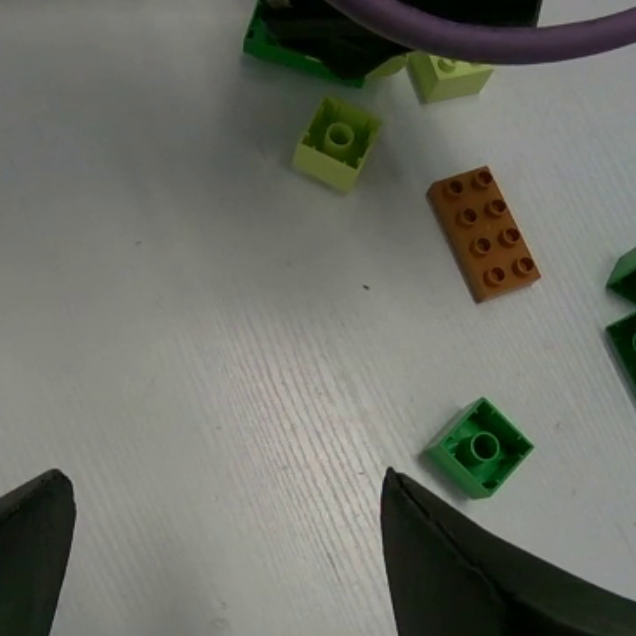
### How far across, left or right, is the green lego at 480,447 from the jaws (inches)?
4.2 inches right

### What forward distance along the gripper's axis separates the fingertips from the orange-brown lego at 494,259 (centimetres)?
18.4 centimetres

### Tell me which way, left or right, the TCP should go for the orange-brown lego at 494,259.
right

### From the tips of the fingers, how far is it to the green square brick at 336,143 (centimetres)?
23.8 centimetres

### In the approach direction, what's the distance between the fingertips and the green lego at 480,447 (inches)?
3.9 inches

